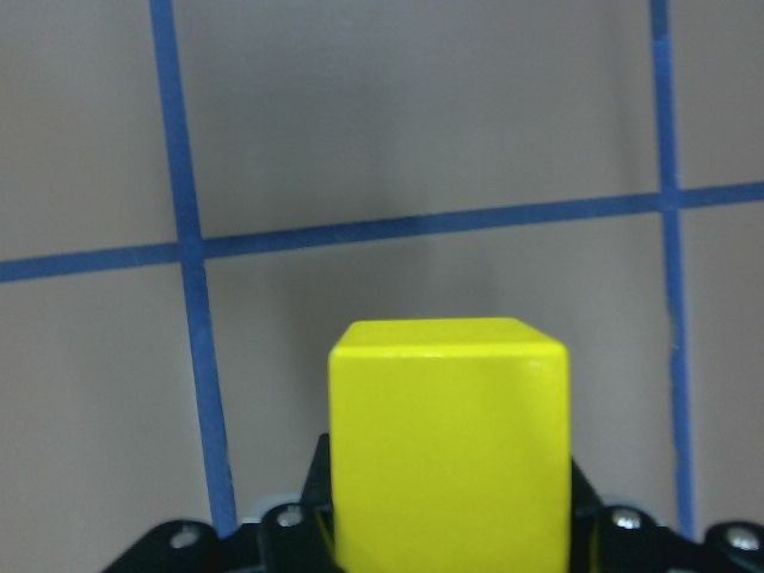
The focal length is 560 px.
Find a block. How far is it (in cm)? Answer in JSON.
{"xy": [449, 411], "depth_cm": 11.5}
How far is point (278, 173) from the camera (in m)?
0.269
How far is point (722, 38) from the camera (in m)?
0.285
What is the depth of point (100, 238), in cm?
26.3
